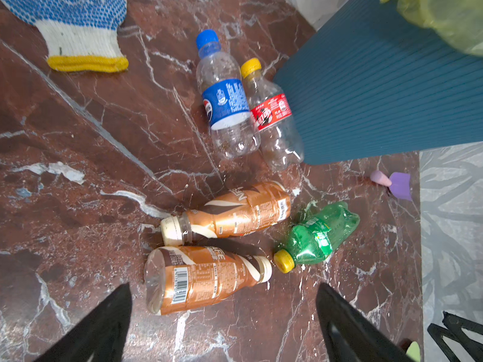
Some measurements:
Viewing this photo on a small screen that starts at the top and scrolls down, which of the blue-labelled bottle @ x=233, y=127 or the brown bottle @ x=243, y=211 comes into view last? the brown bottle
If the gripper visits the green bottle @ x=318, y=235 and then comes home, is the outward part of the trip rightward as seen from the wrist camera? yes
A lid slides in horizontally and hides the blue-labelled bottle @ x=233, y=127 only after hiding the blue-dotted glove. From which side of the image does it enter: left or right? left
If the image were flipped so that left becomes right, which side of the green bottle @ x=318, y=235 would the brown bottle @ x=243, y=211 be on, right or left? right
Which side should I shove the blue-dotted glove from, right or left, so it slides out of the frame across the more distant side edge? left
